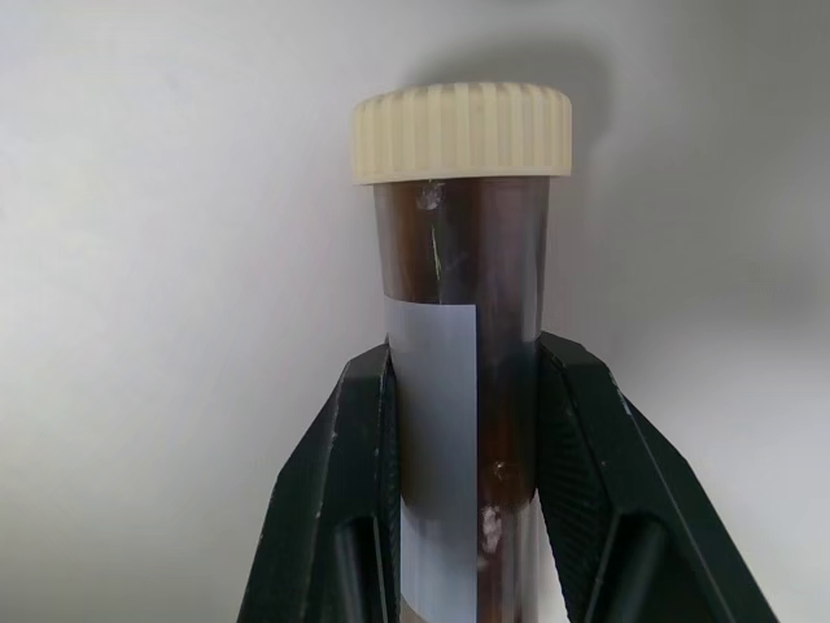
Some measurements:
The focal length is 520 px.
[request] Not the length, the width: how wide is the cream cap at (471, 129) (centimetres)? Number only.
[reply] 1.2
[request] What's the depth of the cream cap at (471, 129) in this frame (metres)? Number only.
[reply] 0.066
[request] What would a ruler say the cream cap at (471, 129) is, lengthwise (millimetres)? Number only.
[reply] 31
